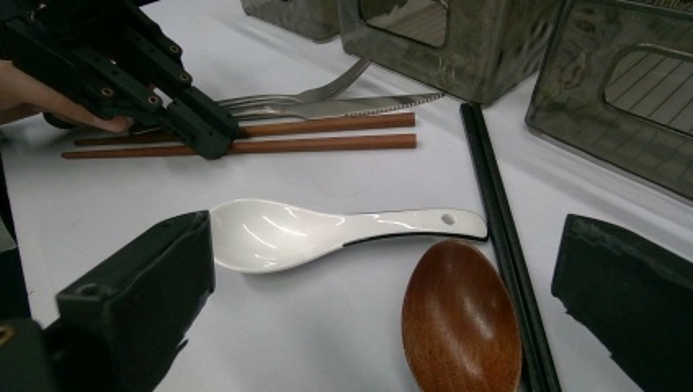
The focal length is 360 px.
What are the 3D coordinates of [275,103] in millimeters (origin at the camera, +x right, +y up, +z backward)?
(-53, 70, -268)

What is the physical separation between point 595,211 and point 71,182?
315 millimetres

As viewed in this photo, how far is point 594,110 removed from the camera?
177 mm

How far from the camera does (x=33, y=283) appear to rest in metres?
0.184

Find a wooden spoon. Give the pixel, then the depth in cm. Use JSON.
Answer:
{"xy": [461, 319], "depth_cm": 13.4}

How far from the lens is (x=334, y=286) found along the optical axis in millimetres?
160

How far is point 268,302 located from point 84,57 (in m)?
0.162

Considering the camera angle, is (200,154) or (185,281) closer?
(185,281)

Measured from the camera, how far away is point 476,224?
0.166 m

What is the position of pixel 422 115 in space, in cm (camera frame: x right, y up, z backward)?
(5.1, 5.4, -23.8)

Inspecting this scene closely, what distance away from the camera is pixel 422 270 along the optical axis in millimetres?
143

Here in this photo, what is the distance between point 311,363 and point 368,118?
0.155 m

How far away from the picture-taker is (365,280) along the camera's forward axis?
160 millimetres

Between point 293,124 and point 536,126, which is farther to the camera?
point 293,124

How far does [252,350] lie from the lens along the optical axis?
0.474ft

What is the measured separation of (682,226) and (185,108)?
10.28 inches

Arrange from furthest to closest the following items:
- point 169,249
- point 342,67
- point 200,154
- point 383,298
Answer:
point 342,67 → point 200,154 → point 383,298 → point 169,249

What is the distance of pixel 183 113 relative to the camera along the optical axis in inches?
8.25
